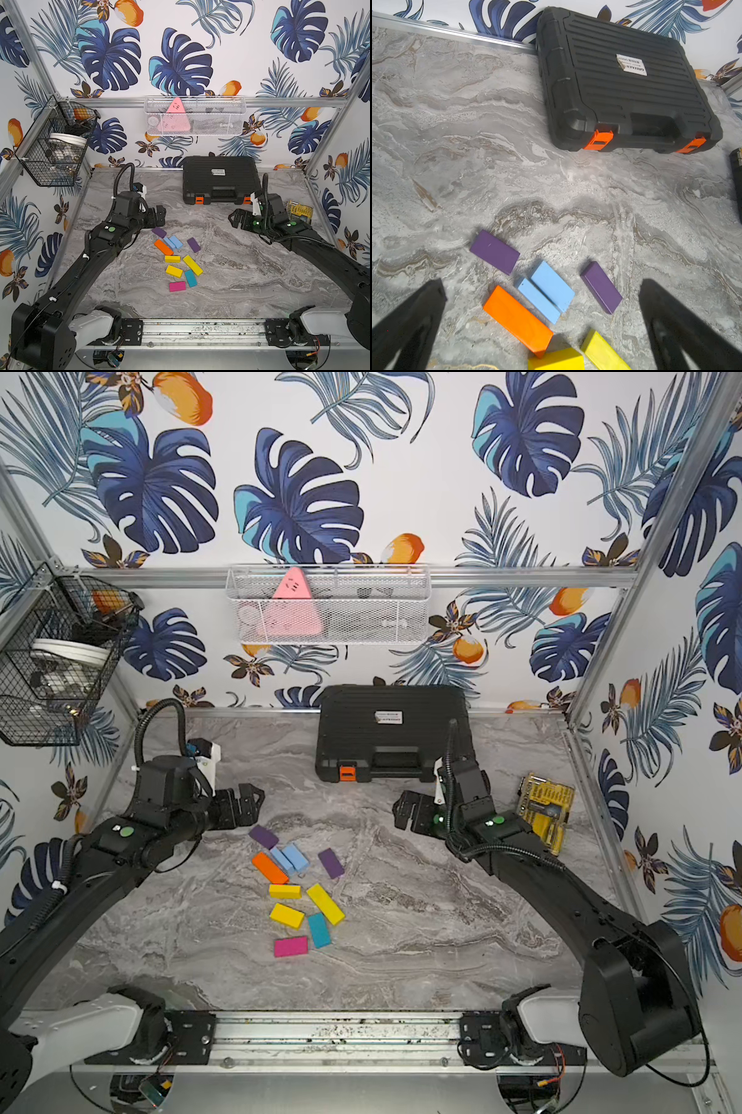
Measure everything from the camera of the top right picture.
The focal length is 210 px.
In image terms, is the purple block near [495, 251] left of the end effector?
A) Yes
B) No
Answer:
A)
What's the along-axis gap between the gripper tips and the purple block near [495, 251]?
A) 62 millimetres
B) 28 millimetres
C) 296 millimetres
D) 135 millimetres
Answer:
D)
